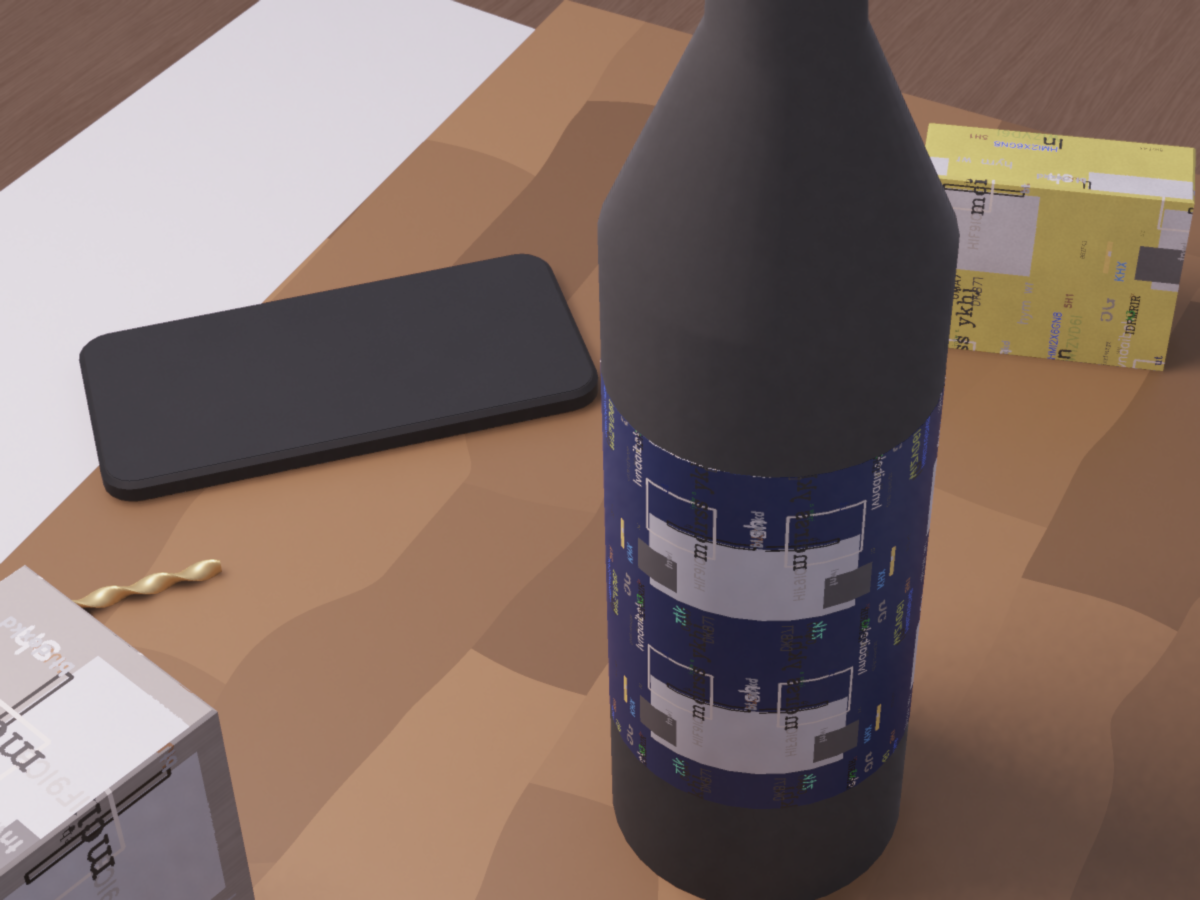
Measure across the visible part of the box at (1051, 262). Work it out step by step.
Real span ≈ 7.1 cm
Opposite edges: (1042, 357), (1063, 136)
Apparent span = √((1063 - 1042)² + (357 - 136)²) = 222 px
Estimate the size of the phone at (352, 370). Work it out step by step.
Real span ≈ 15.4 cm
Opposite edges: (91, 423), (576, 326)
Apparent span = √((576 - 91)² + (423 - 326)²) = 495 px
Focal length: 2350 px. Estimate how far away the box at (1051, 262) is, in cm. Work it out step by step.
Depth = focal length × real span / apparent span = 2350 × 7.1 / 222 = 75.2 cm
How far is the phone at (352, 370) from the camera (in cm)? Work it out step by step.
Depth = focal length × real span / apparent span = 2350 × 15.4 / 495 = 73.1 cm
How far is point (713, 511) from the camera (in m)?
0.501
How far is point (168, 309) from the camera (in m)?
0.773
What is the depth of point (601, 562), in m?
0.683
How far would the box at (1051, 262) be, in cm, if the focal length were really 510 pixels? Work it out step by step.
Depth = focal length × real span / apparent span = 510 × 7.1 / 222 = 16.3 cm
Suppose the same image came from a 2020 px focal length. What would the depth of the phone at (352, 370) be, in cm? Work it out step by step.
Depth = focal length × real span / apparent span = 2020 × 15.4 / 495 = 62.8 cm
